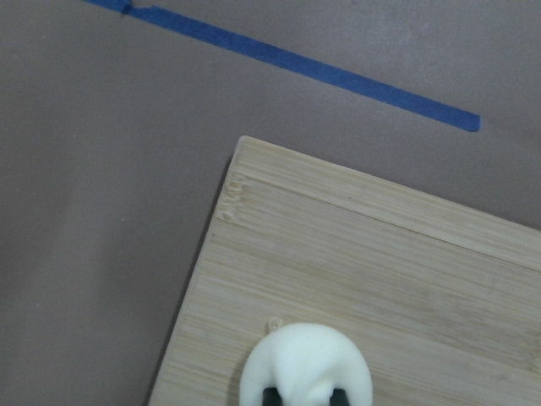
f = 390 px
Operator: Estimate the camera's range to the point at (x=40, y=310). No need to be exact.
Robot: 19 centimeters
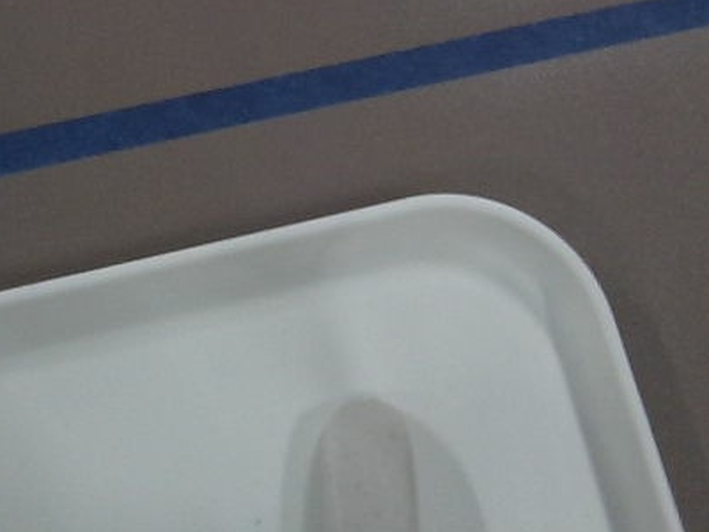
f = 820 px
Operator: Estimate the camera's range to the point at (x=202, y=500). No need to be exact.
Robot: 17 centimeters
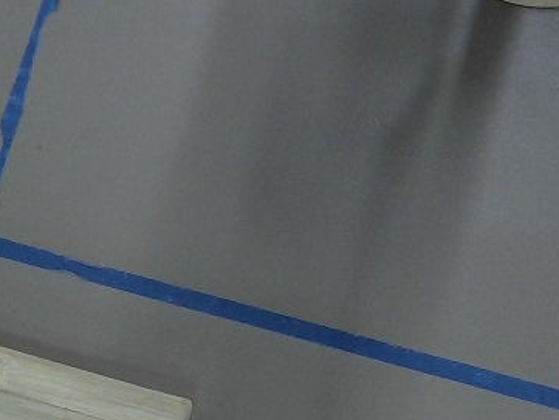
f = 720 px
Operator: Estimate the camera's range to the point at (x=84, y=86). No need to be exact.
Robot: 41 centimeters
